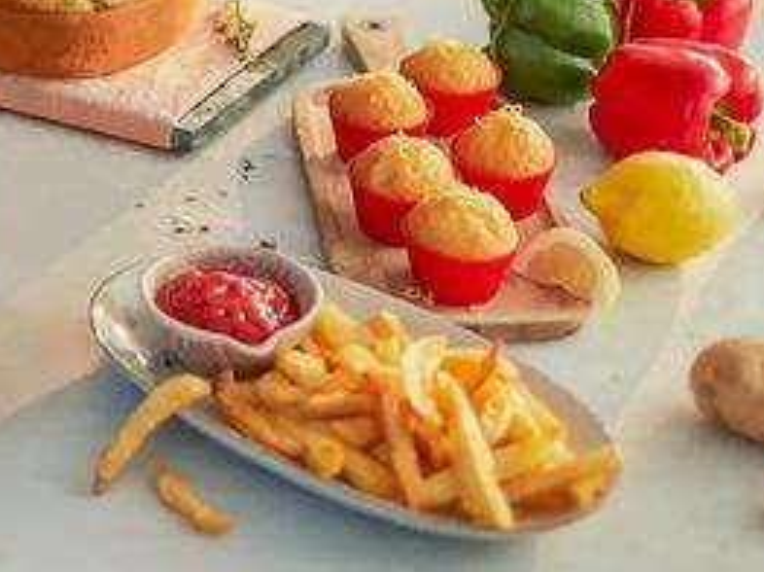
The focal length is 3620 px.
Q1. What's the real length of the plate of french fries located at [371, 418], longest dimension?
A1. 0.26 m

